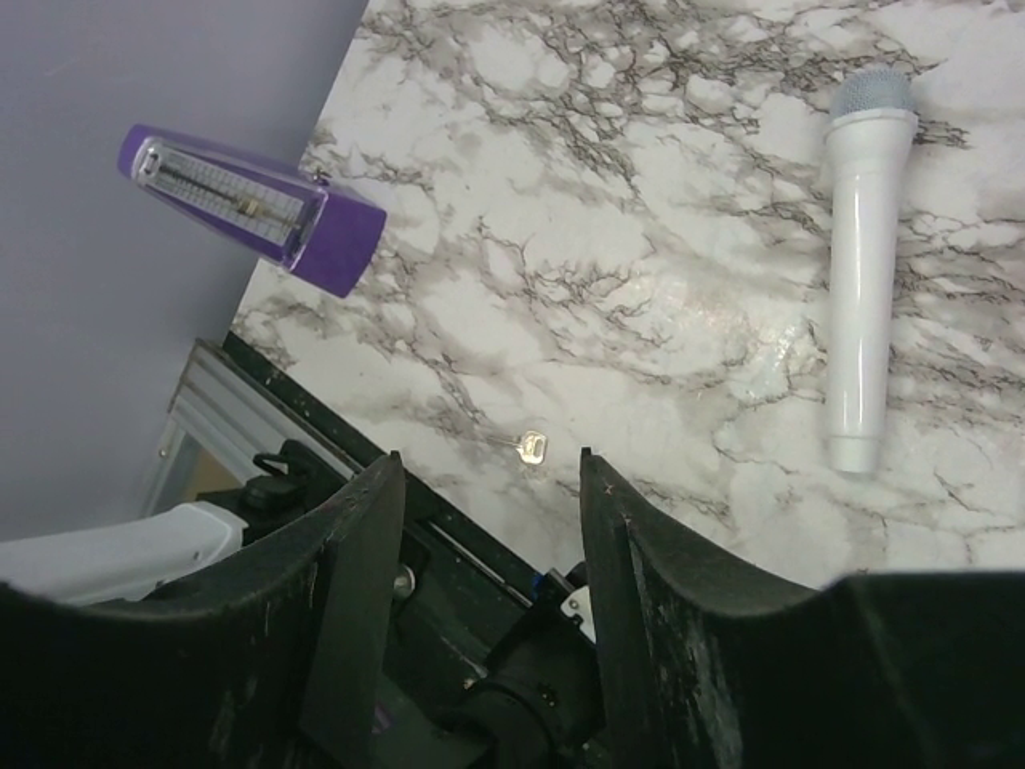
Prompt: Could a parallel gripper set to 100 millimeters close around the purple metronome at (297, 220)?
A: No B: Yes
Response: B

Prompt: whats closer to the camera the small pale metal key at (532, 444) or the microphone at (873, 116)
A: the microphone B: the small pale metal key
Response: A

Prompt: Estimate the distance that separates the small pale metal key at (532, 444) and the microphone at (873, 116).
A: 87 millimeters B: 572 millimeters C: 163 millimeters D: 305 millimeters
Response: D

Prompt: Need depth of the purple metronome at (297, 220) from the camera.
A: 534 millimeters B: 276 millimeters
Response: A

